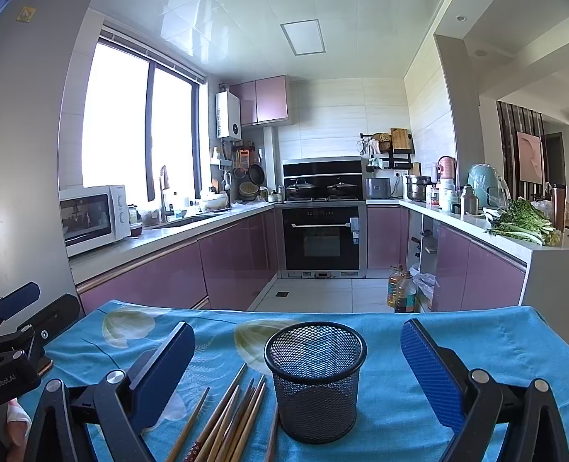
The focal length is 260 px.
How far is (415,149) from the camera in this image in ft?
8.067

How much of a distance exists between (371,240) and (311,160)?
1099 mm

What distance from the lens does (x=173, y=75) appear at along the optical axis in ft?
6.065

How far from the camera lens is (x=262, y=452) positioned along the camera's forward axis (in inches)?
6.51

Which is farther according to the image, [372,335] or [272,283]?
[272,283]

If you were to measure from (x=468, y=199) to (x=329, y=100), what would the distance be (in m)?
2.124

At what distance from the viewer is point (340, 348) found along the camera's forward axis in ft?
0.710

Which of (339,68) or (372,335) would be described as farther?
(339,68)

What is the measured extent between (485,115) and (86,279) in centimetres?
376.9

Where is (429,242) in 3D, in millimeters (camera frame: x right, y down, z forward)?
(965, 58, 1509)

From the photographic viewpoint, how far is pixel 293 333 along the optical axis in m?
0.229

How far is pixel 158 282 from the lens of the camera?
884mm

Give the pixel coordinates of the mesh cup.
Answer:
(315, 389)

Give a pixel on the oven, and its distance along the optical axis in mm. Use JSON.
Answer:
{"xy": [321, 236], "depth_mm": 2418}

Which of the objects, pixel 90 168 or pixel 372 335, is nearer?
pixel 372 335

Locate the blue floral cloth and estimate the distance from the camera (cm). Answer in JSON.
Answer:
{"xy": [398, 443], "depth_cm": 15.3}

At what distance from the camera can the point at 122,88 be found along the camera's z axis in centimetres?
131.1

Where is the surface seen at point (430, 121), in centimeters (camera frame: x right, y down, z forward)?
(127.6, -101.5, 185.2)

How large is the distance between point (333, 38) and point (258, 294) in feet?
7.507

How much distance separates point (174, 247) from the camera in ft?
3.324
